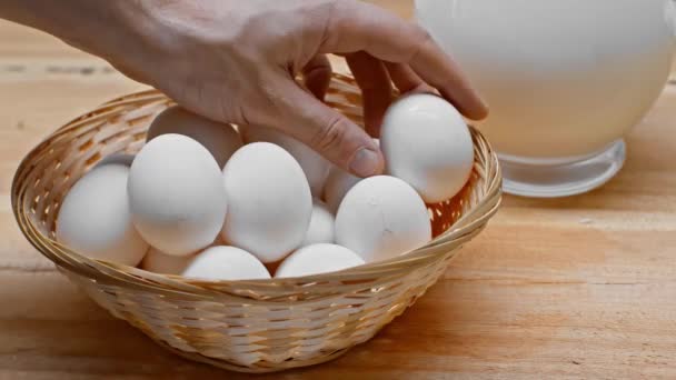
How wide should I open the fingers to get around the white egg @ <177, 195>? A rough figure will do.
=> roughly 0.04 m
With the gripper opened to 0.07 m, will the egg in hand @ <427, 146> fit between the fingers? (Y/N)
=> Y
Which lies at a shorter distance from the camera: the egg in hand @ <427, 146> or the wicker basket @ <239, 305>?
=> the wicker basket
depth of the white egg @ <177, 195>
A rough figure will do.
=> roughly 0.60 m
